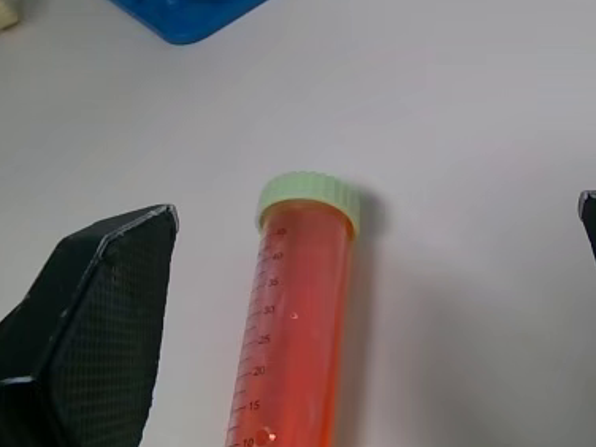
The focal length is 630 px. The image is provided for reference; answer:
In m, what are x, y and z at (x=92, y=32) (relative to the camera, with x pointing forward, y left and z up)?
(0.328, 0.107, 0.100)

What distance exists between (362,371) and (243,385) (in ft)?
0.116

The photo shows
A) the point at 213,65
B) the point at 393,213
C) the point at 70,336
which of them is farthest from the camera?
the point at 213,65

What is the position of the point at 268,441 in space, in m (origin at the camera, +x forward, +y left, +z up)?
(0.159, 0.007, -0.055)

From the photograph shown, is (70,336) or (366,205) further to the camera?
(366,205)

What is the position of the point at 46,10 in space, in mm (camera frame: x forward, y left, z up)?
(351, 140, 119)

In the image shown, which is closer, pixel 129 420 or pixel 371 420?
pixel 129 420

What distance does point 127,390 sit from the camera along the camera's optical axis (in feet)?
0.256

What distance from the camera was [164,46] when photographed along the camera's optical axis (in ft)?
1.008

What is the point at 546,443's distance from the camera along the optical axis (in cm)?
15.7

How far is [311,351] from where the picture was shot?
173mm

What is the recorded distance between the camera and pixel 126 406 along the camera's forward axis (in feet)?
0.253

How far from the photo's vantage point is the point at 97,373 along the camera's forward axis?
0.071 meters

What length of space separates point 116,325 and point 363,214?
14.9cm

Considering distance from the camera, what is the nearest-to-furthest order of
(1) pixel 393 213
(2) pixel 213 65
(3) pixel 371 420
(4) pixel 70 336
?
(4) pixel 70 336 < (3) pixel 371 420 < (1) pixel 393 213 < (2) pixel 213 65

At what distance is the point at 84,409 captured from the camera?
68mm

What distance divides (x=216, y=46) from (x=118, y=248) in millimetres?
236

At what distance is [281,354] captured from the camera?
0.172 metres

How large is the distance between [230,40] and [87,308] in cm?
24.7

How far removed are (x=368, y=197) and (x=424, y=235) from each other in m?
0.027

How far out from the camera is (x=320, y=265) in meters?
0.189

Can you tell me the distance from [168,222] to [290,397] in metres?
0.083
